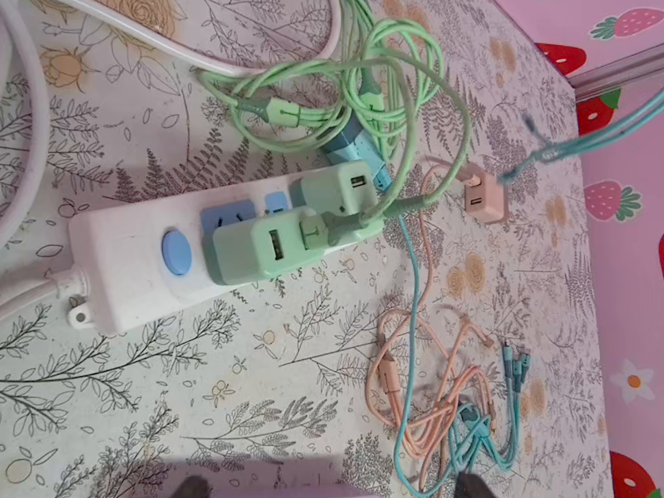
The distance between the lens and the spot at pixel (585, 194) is 77.7 centimeters.
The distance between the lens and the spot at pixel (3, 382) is 18.9 centimeters.
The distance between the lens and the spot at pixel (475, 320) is 44.7 centimeters.
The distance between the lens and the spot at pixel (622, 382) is 72.1 centimeters.
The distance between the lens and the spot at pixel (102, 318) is 20.0 centimeters.
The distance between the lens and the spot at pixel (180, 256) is 21.4 centimeters.
